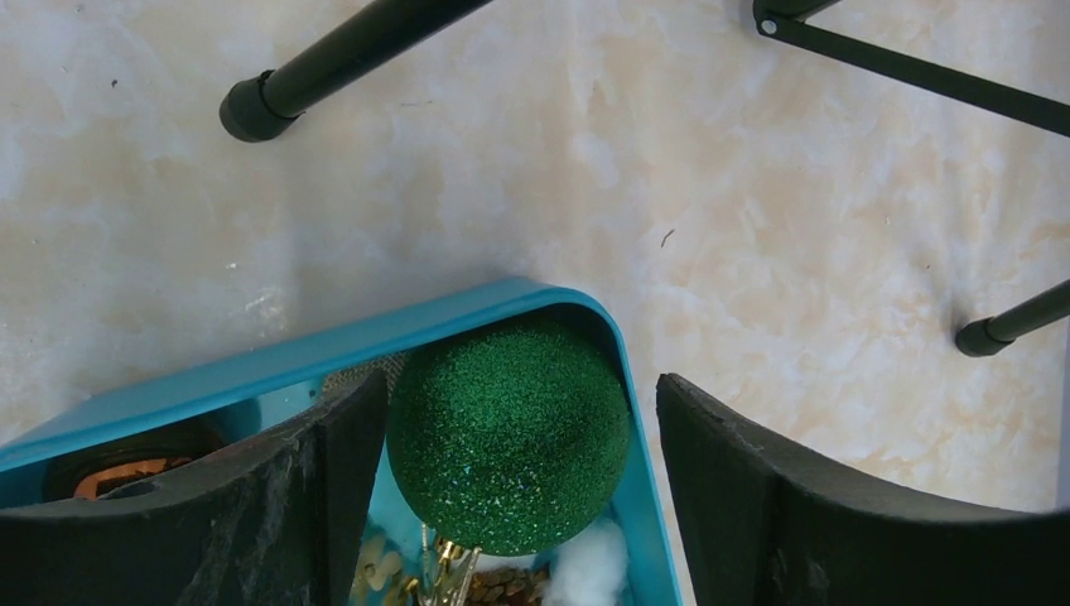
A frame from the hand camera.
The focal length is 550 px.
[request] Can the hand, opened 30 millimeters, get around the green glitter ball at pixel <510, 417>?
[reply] Nope
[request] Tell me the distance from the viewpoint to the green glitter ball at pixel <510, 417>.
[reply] It's 152 millimeters away.
